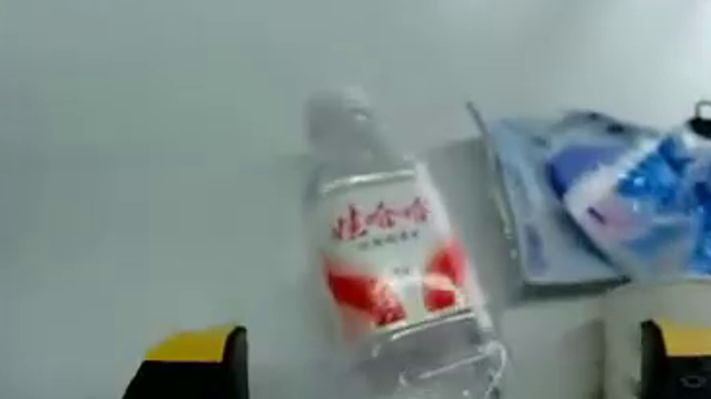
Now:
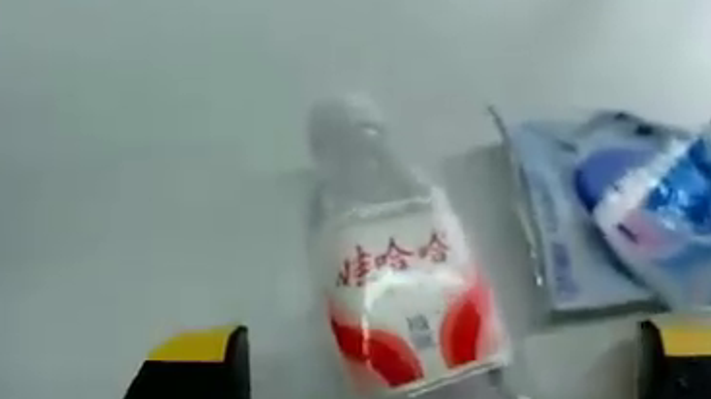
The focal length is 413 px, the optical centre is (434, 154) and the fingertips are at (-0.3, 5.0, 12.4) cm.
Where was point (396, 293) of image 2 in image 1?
[384, 246]
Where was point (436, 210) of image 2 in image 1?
[419, 180]
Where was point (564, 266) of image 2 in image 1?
[537, 246]
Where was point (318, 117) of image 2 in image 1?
[315, 105]
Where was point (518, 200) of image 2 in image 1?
[493, 185]
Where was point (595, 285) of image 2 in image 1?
[566, 264]
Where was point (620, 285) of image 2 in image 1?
[591, 265]
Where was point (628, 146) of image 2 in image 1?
[600, 143]
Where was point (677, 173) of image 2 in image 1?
[646, 166]
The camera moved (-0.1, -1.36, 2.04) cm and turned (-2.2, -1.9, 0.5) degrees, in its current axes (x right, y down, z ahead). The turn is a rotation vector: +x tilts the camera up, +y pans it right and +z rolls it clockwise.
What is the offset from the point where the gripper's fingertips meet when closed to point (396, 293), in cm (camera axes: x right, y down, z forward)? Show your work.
In image 1: (384, 246)
Lens distortion: small
Corrected for the turn = (384, 246) rotated by (2.2, 1.9, -0.5) degrees = (399, 230)
Parallax in y = 230 - 293 = -63 px
Pixels from centre = 230 - 154 = 76 px
Depth = (focal length · move down - pixels from centre · move ahead) / parallax = (413 · (-1.36) - 76 · 2.04) / (-63) = (-561.68 - 155.04) / (-63) = -716.72 / (-63) = 11.4 cm
Right of the camera ≈ -1.1 cm
Down from the camera ≈ 4.0 cm
From the fingertips = (right, down, depth) - fingertips = (-1.1, 4.0, 11.4) - (-0.3, 5.0, 12.4) = (-0.8, -1.0, -1.0) cm
Is that point where the fingertips would close? maybe
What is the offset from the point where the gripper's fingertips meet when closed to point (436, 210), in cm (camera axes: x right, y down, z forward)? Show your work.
In image 1: (419, 180)
Lens distortion: small
Corrected for the turn = (419, 180) rotated by (2.2, 1.9, -0.5) degrees = (433, 164)
Parallax in y = 164 - 210 = -46 px
Pixels from centre = 164 - 154 = 10 px
Depth = (focal length · move down - pixels from centre · move ahead) / parallax = (413 · (-1.36) - 10 · 2.04) / (-46) = (-561.68 - 20.4) / (-46) = -582.08 / (-46) = 12.7 cm
Right of the camera = (x - centre x) · depth / focal length = (436 - 434) · 12.7 / 413 = 0.1 cm
Down from the camera = (y - centre y) · depth / focal length = (210 - 154) · 12.7 / 413 = 1.7 cm
From the fingertips = (right, down, depth) - fingertips = (0.1, 1.7, 12.7) - (-0.3, 5.0, 12.4) = (0.4, -3.3, 0.3) cm
Is that point where the fingertips would close? no
